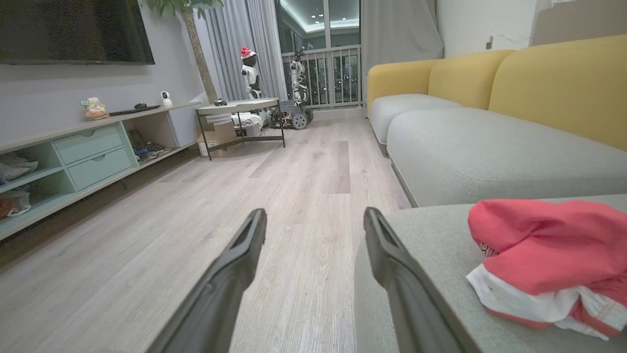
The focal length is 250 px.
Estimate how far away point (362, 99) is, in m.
3.68
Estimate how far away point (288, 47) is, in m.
3.66
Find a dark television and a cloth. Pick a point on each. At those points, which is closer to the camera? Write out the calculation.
Dark television: at (55, 31), depth ~ 139.1 cm
Cloth: at (547, 280), depth ~ 20.9 cm
Compare the depths: 20.9 < 139.1
Closer to the camera: cloth
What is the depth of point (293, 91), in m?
3.21
